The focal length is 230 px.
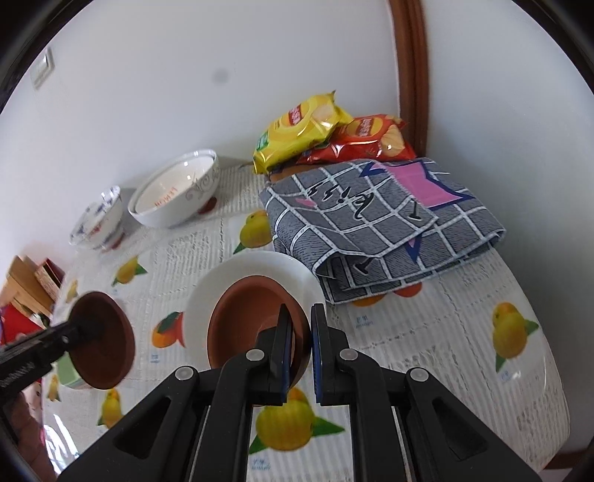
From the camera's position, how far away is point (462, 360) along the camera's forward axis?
15.9cm

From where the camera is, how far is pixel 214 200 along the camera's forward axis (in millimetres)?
390

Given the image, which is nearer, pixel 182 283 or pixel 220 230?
pixel 182 283

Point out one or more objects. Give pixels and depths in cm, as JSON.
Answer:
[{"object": "folded grey checked cloth", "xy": [382, 219], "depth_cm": 25.0}, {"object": "plain white bowl", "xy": [223, 281], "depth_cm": 20.5}]

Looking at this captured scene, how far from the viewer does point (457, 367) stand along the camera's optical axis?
0.157m

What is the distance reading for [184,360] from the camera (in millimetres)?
209

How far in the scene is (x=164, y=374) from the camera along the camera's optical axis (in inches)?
7.85

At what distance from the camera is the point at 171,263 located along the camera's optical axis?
305mm

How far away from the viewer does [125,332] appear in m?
0.235

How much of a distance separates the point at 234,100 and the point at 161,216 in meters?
0.272

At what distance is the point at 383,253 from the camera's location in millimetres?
215

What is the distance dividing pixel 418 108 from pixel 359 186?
0.341m

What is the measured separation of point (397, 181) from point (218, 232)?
0.261m

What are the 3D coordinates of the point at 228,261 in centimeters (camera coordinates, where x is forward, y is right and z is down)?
(20.6, -6.8, 0.8)

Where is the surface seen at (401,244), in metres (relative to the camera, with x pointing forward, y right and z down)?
(0.218, 0.101, -0.008)

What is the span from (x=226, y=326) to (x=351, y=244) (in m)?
0.135

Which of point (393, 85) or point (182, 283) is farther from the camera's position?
point (393, 85)

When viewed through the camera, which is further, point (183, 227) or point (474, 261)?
point (183, 227)
